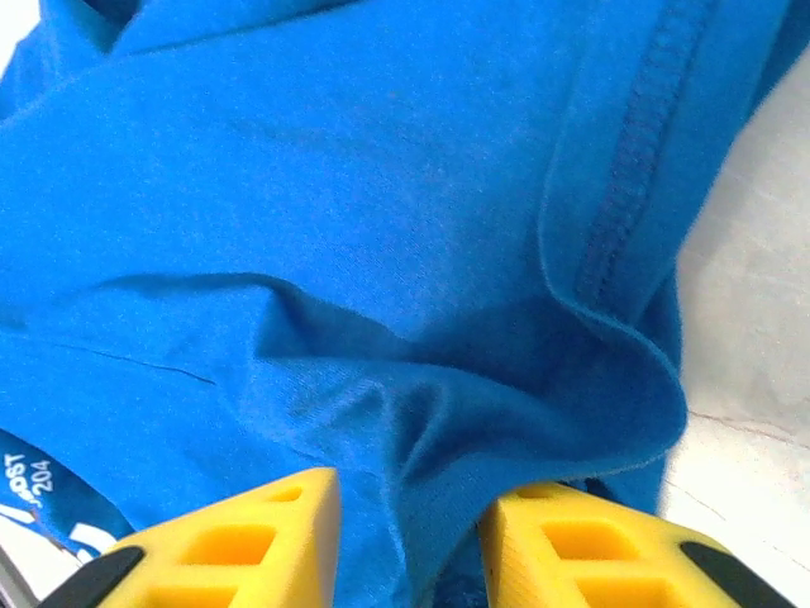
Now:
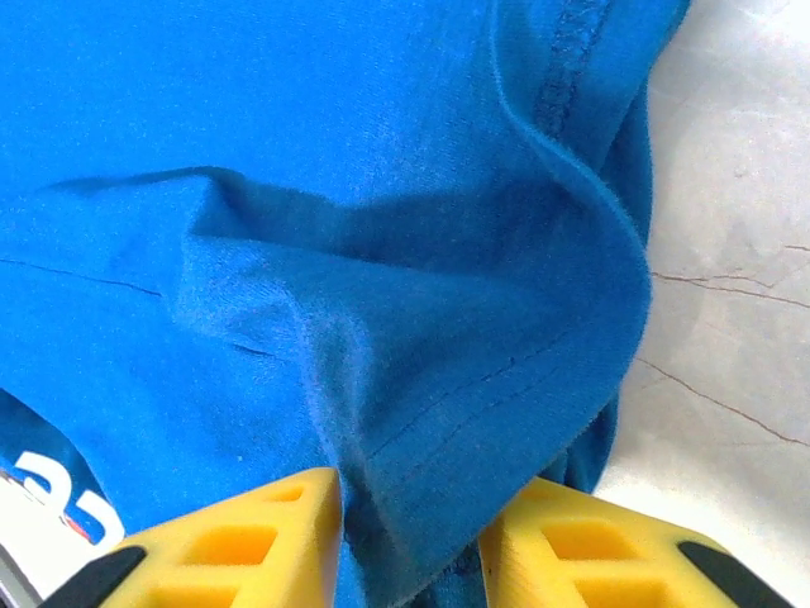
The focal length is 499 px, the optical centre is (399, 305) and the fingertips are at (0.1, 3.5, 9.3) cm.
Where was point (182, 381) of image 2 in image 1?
[237, 469]
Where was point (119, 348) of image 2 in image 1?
[173, 430]
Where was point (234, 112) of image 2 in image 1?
[298, 240]
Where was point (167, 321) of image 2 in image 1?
[220, 407]
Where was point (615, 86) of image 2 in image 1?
[647, 267]
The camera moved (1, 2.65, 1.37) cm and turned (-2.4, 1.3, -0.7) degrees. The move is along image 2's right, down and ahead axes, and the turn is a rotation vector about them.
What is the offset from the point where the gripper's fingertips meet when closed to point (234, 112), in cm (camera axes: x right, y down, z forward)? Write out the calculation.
In image 1: (298, 240)
Lens distortion: small
Corrected for the turn = (298, 240) rotated by (2.4, -1.3, 0.7) degrees = (286, 217)
Disparity in y = 217 − 112 = 105 px
Pixels from centre = 217 − 305 = -88 px
Depth = (focal length × move down − pixels from centre × move ahead) / disparity = (499 × 2.65 − (-88) × 1.37) / 105 = (1322.35 − (-120.56)) / 105 = 1442.91 / 105 = 13.7 cm
Right of the camera = (x − centre x) × depth / focal length = (234 − 399) × 13.7 / 499 = -4.5 cm
Down from the camera = (y − centre y) × depth / focal length = (112 − 305) × 13.7 / 499 = -5.3 cm
From the fingertips = (right, down, depth) − fingertips = (-4.5, -5.3, 13.7) − (0.1, 3.5, 9.3) = (-4.6, -8.8, 4.4) cm
Between the fingers? no
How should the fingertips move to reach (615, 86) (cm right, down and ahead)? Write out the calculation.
In image 1: (647, 267)
Lens distortion: small
Corrected for the turn = (647, 267) rotated by (2.4, -1.3, 0.7) degrees = (635, 249)
Disparity in y = 249 − 86 = 163 px
Pixels from centre = 249 − 305 = -56 px
Depth = (focal length × move down − pixels from centre × move ahead) / disparity = (499 × 2.65 − (-56) × 1.37) / 163 = (1322.35 − (-76.72)) / 163 = 1399.07 / 163 = 8.6 cm
Right of the camera = (x − centre x) × depth / focal length = (615 − 399) × 8.6 / 499 = 3.7 cm
Down from the camera = (y − centre y) × depth / focal length = (86 − 305) × 8.6 / 499 = -3.8 cm
From the fingertips = (right, down, depth) − fingertips = (3.7, -3.8, 8.6) − (0.1, 3.5, 9.3) = (3.6, -7.3, -0.7) cm
Between the fingers? no
